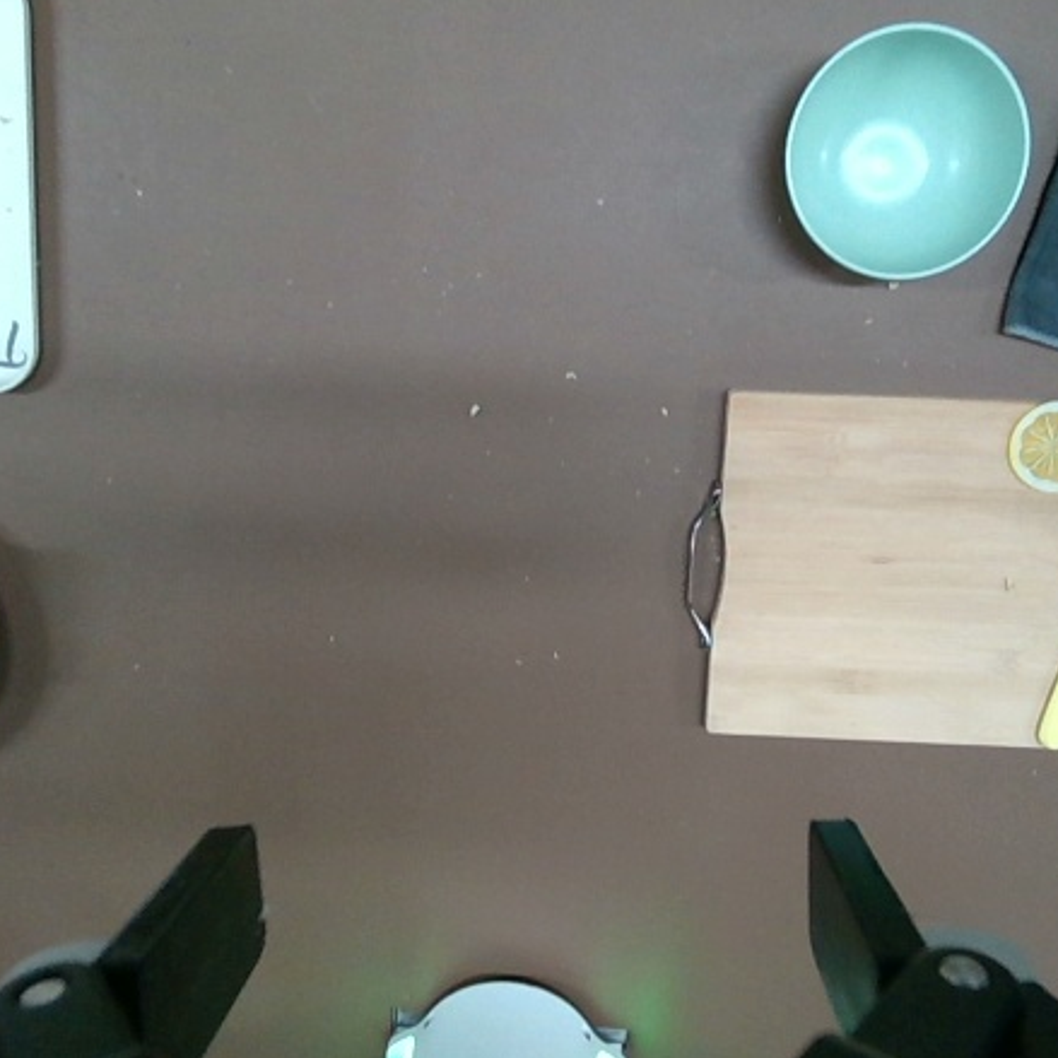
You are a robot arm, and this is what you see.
<question>The green bowl at pixel (912, 133) would end up on which side, left or right, if the picture were turned through 360°?
[A] left [B] right</question>
<answer>[B]</answer>
<question>Which side of the frame, left or right, holds the wooden cutting board at pixel (900, 591)?
[A] right [B] left</question>
<answer>[A]</answer>
